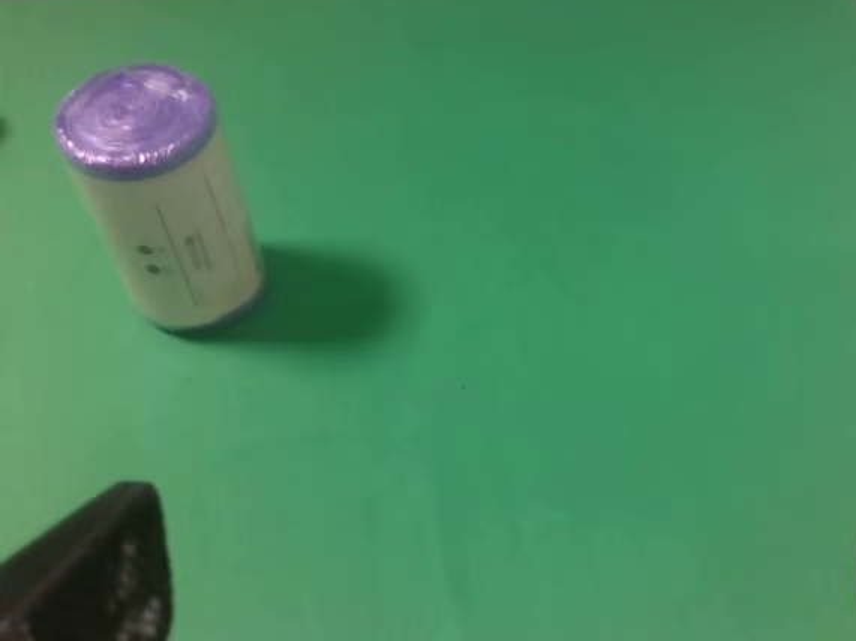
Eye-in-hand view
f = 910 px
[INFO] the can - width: 5.9 centimetres
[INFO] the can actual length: 12.3 centimetres
